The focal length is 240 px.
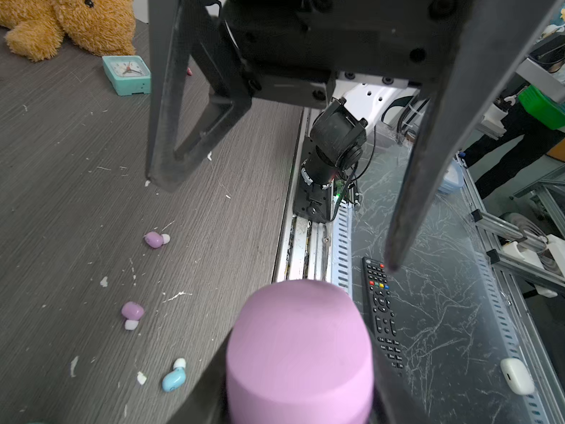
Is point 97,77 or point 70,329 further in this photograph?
point 97,77

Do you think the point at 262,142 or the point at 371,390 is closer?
the point at 371,390

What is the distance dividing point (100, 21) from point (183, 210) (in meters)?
0.341

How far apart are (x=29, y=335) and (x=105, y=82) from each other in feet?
1.230

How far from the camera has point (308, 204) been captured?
437 mm

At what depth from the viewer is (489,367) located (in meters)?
0.407

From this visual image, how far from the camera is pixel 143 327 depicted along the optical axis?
276mm

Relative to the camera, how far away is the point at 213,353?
0.264 feet

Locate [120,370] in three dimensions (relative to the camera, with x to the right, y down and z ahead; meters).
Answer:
(-0.160, 0.146, 0.253)

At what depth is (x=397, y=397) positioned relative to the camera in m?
0.066

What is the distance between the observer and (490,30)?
0.184 feet

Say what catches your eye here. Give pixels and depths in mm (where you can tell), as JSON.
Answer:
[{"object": "blue earbud", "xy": [174, 378]}, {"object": "pink earbud", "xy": [153, 239], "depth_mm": 312}]

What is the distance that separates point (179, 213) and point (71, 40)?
1.268 feet

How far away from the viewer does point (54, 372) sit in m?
0.237

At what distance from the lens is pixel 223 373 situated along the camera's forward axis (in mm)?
75

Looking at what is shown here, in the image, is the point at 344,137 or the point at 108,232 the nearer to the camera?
the point at 108,232

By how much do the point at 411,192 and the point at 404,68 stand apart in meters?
0.059

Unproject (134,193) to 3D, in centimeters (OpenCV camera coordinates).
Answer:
(-20.6, -2.5, 34.8)
